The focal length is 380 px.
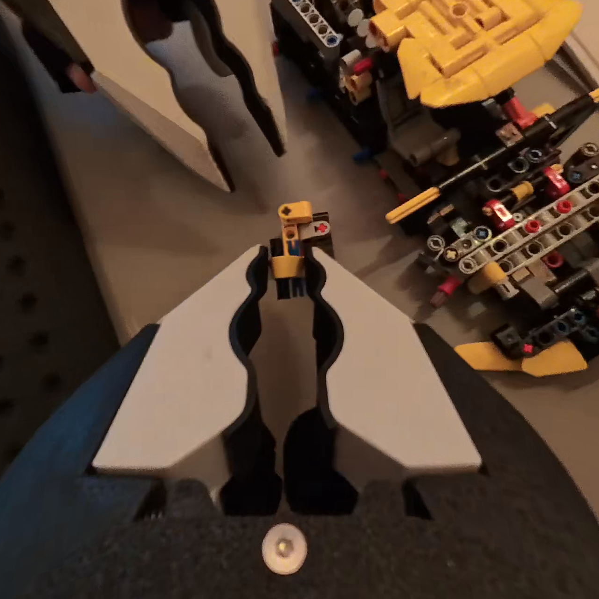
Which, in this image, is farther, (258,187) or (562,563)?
(258,187)

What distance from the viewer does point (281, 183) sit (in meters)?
0.205

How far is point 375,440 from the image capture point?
6.8 centimetres

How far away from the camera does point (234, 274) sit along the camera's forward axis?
4.49 inches

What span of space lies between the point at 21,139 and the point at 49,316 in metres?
0.110

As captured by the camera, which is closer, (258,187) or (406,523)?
(406,523)

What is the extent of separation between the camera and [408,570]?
0.160 ft

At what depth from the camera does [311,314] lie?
187mm

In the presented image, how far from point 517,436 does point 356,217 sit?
145 mm

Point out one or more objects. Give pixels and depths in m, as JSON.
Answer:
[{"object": "grey tabletop", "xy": [590, 439], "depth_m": 0.166}, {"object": "small black-and-yellow lego sub-assembly", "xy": [292, 244], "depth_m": 0.151}, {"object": "big yellow-and-black lego vehicle build", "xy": [474, 113], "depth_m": 0.166}]

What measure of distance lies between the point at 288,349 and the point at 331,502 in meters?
0.069

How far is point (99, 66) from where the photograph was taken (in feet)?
0.426

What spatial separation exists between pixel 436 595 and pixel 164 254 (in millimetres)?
188

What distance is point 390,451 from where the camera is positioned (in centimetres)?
6.7

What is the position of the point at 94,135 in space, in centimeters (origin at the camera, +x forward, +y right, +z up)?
(22.0, -12.4, 10.0)

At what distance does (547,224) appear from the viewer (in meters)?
0.160

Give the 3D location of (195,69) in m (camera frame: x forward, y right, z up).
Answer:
(0.226, -0.065, 0.143)
